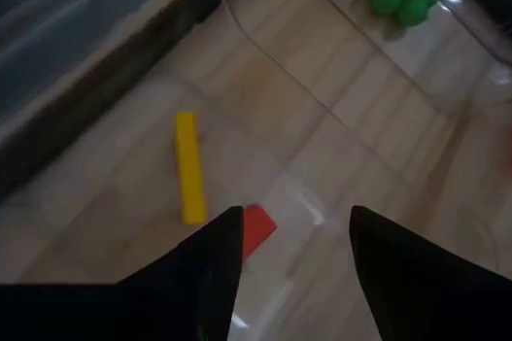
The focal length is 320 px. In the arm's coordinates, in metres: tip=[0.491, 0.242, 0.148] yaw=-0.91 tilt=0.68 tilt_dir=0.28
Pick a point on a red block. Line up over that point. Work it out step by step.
Red block: pixel (256, 229)
Going straight down, the gripper lands at: (235, 241)
Offset right in the picture: about 0.012 m
Offset up in the picture: about 0.007 m
Picture right, in the arm's axes = (cos(yaw), sin(yaw)) = (cos(-0.91), sin(-0.91)) = (0.614, -0.790)
Picture up, in the arm's axes = (-sin(yaw), cos(yaw)) = (0.790, 0.614)
Move = offset right * picture right + offset up * picture up = 0.012 * (0.614, -0.790) + 0.007 * (0.790, 0.614) = (0.013, -0.005) m
Target = tip + move = (0.491, 0.242) + (0.013, -0.005) = (0.504, 0.237) m
Distance to move = sqrt(0.013^2 + (-0.005)^2) = 0.014 m
Lined up before the move (within 0.02 m)? 0.014 < 0.02, so yes
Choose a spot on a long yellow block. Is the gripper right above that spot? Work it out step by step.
Long yellow block: pixel (187, 166)
Going straight down, the gripper lands at: (235, 241)
Offset right in the picture: about -0.038 m
Offset up in the picture: about 0.047 m
Picture right, in the arm's axes = (cos(yaw), sin(yaw)) = (cos(-0.91), sin(-0.91)) = (0.614, -0.790)
Picture up, in the arm's axes = (-sin(yaw), cos(yaw)) = (0.790, 0.614)
Move = offset right * picture right + offset up * picture up = -0.038 * (0.614, -0.790) + 0.047 * (0.790, 0.614) = (0.014, 0.059) m
Target = tip + move = (0.491, 0.242) + (0.014, 0.059) = (0.505, 0.301) m
Distance to move = sqrt(0.014^2 + 0.059^2) = 0.061 m
Lined up (within 0.02 m)? 0.061 >= 0.02, so no
